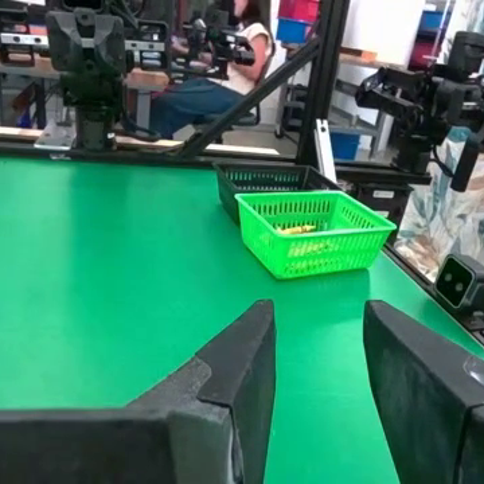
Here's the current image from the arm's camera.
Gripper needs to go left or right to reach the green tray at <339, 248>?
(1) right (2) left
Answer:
(1)
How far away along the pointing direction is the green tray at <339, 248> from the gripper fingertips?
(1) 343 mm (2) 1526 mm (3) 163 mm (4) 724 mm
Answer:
(1)
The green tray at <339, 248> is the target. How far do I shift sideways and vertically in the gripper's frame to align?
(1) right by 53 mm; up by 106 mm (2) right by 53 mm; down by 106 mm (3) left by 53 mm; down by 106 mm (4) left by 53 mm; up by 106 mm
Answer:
(2)
